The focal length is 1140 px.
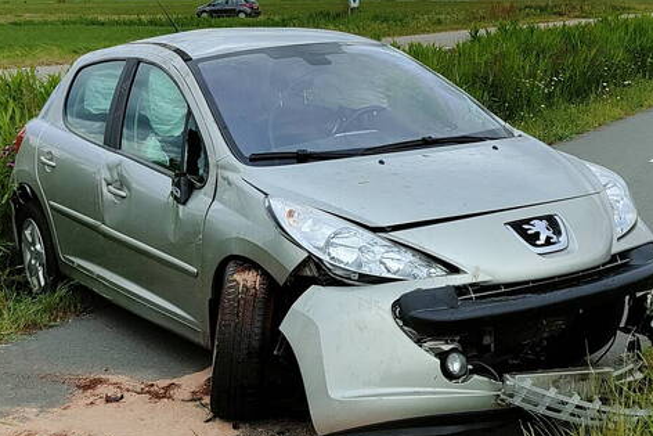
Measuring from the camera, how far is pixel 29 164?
660 cm

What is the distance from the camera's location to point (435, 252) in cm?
412

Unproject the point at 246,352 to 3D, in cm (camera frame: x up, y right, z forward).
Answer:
(-52, -31, 447)

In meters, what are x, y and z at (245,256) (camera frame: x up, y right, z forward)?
(-0.15, -0.32, 4.57)

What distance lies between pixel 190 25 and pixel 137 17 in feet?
56.7

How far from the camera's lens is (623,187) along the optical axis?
509 cm

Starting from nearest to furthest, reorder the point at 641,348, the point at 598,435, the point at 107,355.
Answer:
the point at 598,435 → the point at 641,348 → the point at 107,355

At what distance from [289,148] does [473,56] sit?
9.99m

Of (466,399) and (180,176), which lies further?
(180,176)

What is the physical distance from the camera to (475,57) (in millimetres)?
14538

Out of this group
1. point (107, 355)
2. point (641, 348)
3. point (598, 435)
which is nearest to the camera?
point (598, 435)

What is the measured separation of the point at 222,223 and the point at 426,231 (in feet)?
3.16

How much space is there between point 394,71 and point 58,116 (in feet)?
6.59

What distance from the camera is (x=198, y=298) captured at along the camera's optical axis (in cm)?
496

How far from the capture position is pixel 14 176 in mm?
6795

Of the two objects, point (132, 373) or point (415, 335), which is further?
point (132, 373)

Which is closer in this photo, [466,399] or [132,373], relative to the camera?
[466,399]

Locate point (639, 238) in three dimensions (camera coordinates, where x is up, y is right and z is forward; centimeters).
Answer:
(-9, 129, 470)

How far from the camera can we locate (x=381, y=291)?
4.07 metres

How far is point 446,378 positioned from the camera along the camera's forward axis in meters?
4.02

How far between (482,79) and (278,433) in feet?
34.3

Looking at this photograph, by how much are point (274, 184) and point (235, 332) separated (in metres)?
0.62

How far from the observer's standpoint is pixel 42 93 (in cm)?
890
